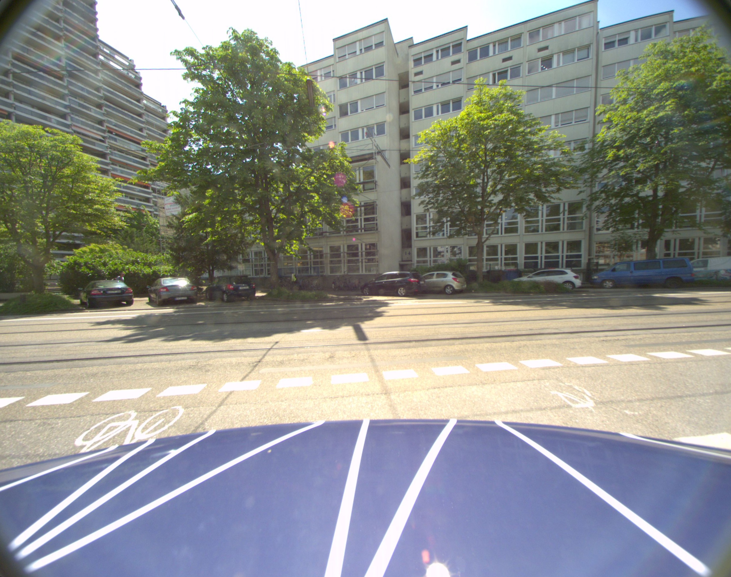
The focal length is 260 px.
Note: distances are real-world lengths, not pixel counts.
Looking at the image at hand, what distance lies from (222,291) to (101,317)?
5.04 m

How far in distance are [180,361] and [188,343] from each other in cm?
155

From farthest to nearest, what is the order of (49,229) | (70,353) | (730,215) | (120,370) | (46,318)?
(730,215), (49,229), (46,318), (70,353), (120,370)

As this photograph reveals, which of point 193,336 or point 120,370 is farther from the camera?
point 193,336

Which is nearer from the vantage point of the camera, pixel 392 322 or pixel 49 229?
pixel 392 322

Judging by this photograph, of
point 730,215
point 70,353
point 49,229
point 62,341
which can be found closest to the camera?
point 70,353

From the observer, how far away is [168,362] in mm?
4743

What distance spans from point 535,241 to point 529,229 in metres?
4.80

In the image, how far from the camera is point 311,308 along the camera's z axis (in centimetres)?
1170

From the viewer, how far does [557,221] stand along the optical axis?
29.1 m

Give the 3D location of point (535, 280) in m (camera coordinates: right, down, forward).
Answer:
(11.05, -0.71, 16.80)

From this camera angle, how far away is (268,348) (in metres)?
5.38

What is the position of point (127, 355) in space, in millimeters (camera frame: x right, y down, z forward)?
(-4806, 1294, 5159)

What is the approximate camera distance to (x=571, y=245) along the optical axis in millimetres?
28069

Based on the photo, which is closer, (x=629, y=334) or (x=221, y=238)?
(x=629, y=334)

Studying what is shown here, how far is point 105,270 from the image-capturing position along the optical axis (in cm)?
1903

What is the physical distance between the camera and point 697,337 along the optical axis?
17.7 ft

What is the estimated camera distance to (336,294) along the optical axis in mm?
19150

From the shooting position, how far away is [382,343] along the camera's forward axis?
5.63 meters

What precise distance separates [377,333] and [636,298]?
13868 mm

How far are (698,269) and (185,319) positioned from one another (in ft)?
104

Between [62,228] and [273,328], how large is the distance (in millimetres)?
17510

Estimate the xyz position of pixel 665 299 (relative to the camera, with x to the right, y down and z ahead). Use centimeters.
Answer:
(1313, 36, 1131)
